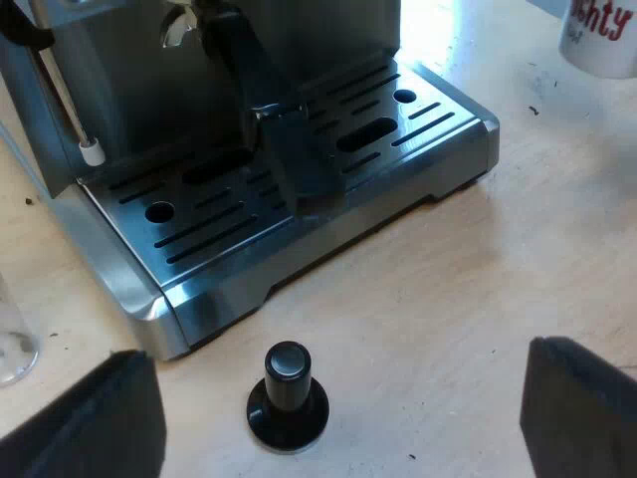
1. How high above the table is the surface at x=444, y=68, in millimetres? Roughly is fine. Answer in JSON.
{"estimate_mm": 0}
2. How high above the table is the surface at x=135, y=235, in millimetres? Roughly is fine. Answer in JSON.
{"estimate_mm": 56}
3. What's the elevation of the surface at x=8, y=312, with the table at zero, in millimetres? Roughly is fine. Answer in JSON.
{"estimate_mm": 49}
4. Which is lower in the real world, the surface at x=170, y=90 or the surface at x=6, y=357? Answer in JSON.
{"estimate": "surface at x=6, y=357"}
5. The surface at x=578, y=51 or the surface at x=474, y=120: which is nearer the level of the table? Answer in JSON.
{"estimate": "surface at x=474, y=120"}
